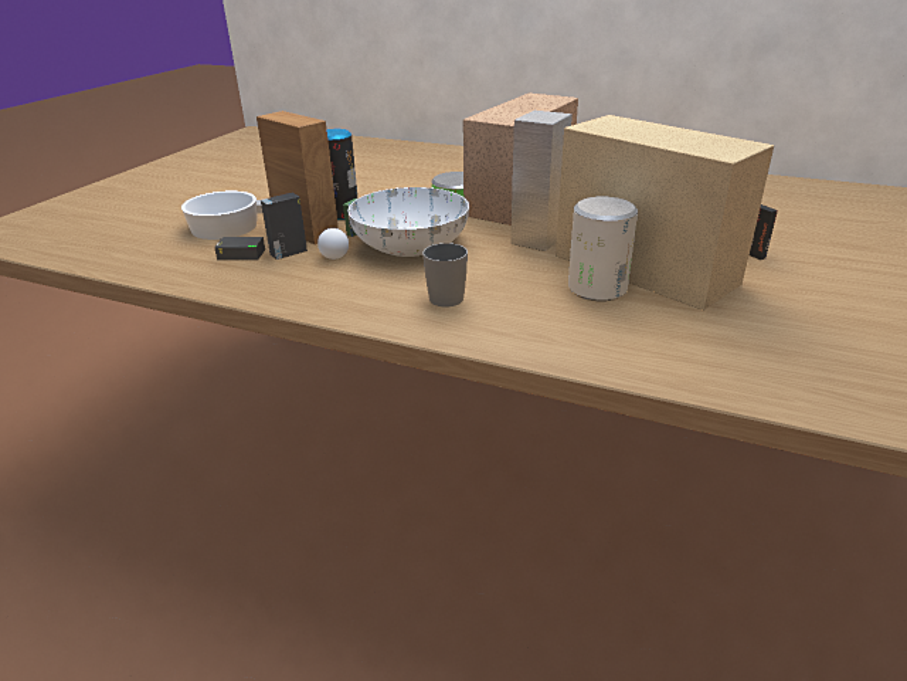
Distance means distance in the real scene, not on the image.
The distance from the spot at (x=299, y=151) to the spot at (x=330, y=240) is 13.1 centimetres.
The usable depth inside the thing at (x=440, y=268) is 5.8 centimetres.
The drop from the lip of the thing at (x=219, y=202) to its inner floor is 3.8 centimetres.
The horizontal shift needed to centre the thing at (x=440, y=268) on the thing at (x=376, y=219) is 18.1 centimetres.
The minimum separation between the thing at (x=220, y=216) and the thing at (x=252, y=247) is 4.2 centimetres.
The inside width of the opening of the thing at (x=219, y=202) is 10.2 centimetres.
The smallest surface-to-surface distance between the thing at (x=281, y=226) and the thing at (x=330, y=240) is 2.9 centimetres.
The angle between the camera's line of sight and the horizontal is 31 degrees.
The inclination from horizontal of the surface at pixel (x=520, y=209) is 90 degrees.
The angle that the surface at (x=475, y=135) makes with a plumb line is 0 degrees.
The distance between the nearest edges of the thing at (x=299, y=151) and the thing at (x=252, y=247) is 5.8 centimetres.
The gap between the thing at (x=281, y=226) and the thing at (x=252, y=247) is 1.2 centimetres.
